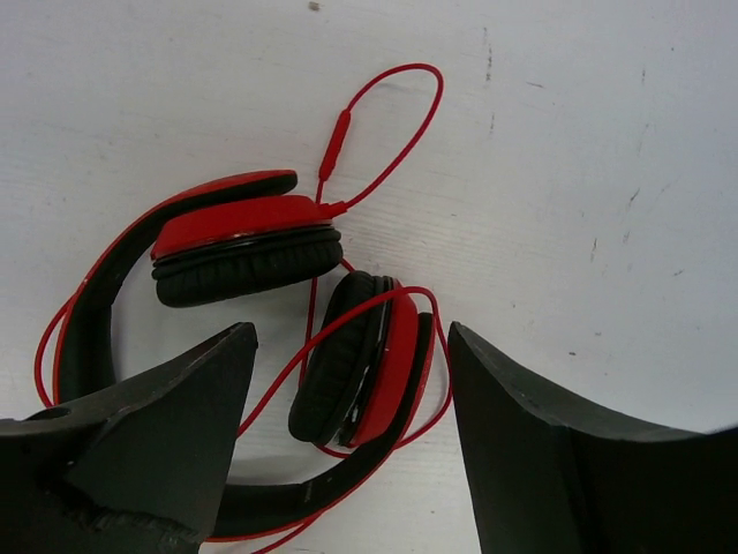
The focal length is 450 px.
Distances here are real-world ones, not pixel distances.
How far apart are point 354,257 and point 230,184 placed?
0.097 metres

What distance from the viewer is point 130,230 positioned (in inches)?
8.24

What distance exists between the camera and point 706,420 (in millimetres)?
308

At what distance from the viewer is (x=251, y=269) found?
0.185m

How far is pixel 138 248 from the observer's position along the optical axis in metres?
0.224

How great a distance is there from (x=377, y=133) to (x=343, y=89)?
33 mm

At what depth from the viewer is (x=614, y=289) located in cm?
29.6

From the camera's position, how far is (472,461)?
0.118m

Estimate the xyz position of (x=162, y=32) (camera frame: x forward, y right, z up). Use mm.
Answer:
(254, -118, 143)

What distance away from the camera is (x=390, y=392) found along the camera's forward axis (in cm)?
19.4

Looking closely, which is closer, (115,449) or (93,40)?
(115,449)

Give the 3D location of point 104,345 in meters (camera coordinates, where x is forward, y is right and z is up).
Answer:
(0.234, -0.139, -0.032)

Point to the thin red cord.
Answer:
(393, 69)

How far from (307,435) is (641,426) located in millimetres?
154

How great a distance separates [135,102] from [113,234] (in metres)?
0.076

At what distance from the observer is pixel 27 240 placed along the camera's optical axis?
0.249 metres

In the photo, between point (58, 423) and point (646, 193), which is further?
point (646, 193)

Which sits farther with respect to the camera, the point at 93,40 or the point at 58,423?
the point at 93,40
